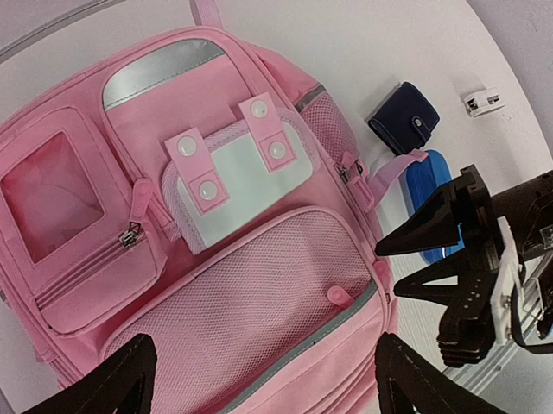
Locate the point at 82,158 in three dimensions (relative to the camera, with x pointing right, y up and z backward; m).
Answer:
(-0.135, 0.031, -0.182)

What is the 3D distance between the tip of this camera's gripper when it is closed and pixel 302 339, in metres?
0.121

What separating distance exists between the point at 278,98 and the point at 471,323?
20.9 cm

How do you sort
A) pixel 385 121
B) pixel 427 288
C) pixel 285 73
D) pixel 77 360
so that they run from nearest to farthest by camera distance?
pixel 77 360 < pixel 427 288 < pixel 285 73 < pixel 385 121

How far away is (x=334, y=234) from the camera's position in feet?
0.718

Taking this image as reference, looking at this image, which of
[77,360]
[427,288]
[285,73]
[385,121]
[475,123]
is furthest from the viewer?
[475,123]

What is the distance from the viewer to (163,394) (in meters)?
0.167

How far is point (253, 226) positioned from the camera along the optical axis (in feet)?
0.686

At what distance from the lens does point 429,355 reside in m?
0.333

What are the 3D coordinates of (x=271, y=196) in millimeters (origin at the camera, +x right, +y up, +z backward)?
(2, 4, -214)

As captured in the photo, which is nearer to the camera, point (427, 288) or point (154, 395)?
point (154, 395)

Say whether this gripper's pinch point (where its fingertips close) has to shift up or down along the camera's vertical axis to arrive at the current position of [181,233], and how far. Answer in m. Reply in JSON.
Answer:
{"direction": "up", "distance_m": 0.031}

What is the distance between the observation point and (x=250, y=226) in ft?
0.683

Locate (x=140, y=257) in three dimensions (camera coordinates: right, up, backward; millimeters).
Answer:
(-84, -36, -178)

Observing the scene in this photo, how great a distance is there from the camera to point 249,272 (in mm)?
199

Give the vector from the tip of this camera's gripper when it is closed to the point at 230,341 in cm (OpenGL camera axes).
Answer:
(-2.8, -4.7, -9.6)

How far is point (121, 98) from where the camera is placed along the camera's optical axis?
0.196 metres

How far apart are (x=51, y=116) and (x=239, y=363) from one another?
0.234m

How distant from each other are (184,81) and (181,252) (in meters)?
0.129

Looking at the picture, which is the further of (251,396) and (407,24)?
(407,24)

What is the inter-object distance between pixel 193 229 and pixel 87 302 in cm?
9.1

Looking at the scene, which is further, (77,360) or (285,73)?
(285,73)

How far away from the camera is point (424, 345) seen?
1.095 feet

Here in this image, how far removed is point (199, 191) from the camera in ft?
0.626

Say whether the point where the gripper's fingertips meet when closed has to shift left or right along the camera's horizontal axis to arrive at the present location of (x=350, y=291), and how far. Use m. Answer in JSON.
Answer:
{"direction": "right", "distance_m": 0.064}

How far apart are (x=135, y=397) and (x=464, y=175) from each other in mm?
234

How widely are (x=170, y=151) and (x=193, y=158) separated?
0.016 meters
